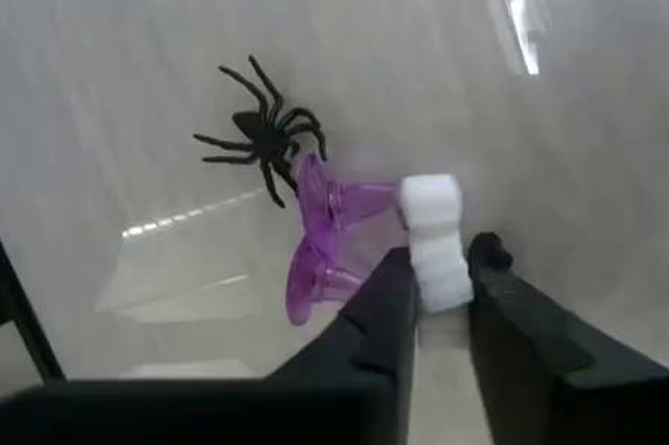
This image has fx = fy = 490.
1. What's the length of the vector from the black spider at pixel column 263, row 133 to the white trinket at pixel column 435, row 238 (cm)? Round it.
4 centimetres
